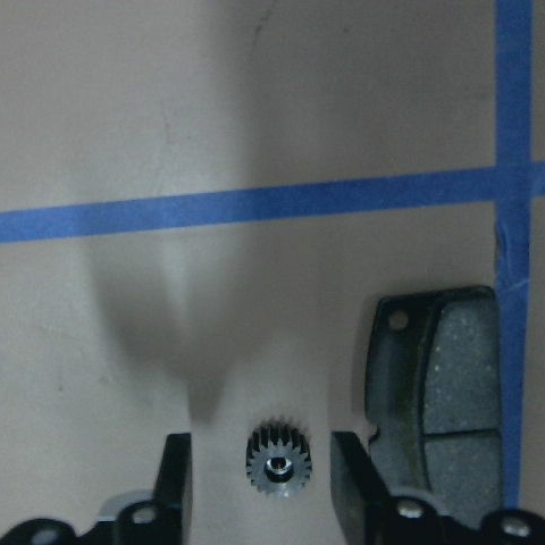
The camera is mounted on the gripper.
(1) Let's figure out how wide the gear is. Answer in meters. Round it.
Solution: 0.02 m
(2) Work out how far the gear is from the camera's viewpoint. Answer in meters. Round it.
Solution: 0.17 m
